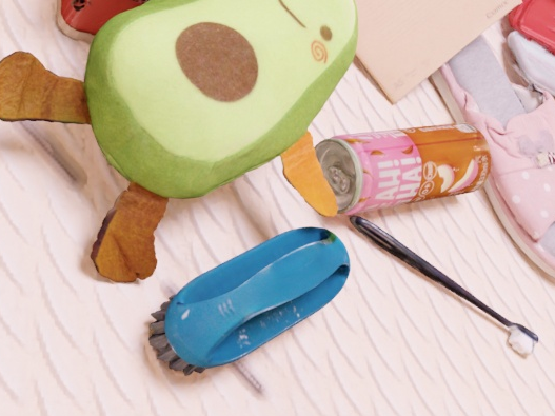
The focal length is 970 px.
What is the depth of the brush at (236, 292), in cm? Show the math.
Opposite edges: (156, 354), (345, 246)
Physical span parallel to the image plane: about 13.2 cm
Span in the image = sqrt((345 - 156)^2 + (354 - 246)^2) = 218 px
Depth = focal length * physical span / span in the image = 970 * 13.2 / 218 = 58.7 cm
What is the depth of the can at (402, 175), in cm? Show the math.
Opposite edges: (325, 177), (489, 152)
Physical span parallel to the image plane: about 12.5 cm
Span in the image = sqrt((489 - 325)^2 + (177 - 152)^2) = 166 px
Depth = focal length * physical span / span in the image = 970 * 12.5 / 166 = 73.0 cm
